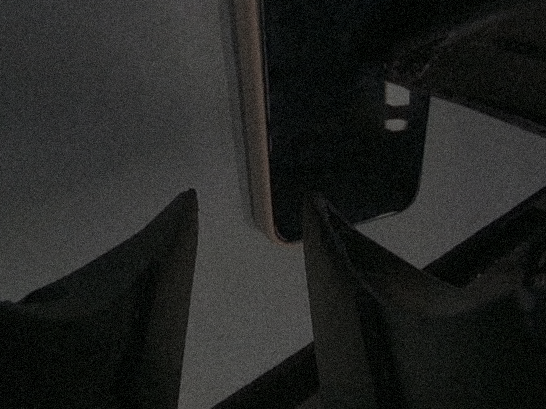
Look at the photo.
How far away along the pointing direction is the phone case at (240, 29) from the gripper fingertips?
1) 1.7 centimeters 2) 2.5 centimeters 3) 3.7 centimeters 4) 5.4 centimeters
4
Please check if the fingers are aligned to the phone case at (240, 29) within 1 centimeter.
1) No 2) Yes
1
